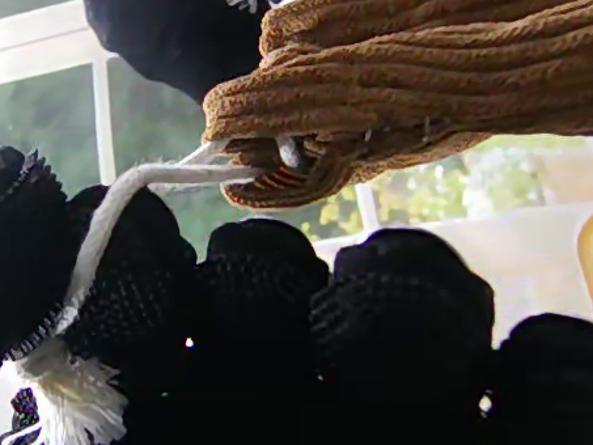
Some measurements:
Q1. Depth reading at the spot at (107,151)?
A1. From the look of it, the spot at (107,151) is 61.0 cm from the camera.

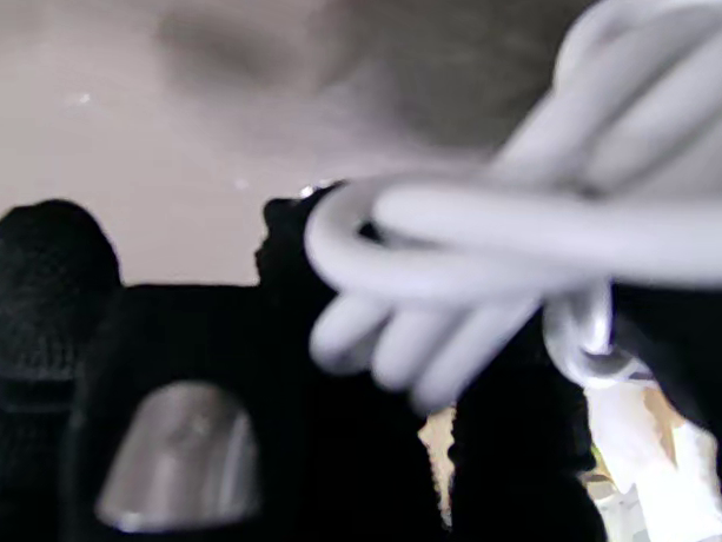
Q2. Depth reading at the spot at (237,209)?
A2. From the look of it, the spot at (237,209) is 17.2 cm from the camera.

